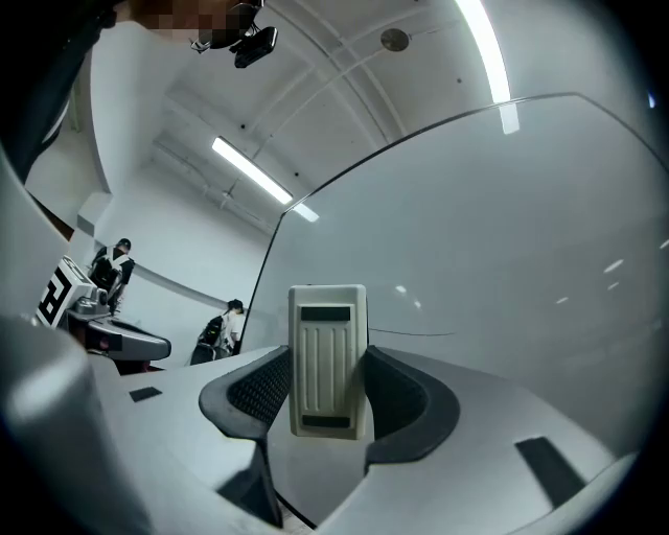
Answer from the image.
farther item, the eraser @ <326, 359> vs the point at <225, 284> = The point at <225, 284>.
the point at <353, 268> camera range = 29.5cm.
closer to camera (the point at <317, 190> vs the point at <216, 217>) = The point at <317, 190>.
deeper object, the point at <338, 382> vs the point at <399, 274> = The point at <399, 274>.
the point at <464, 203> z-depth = 19.5cm.
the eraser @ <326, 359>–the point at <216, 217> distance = 359.4cm.
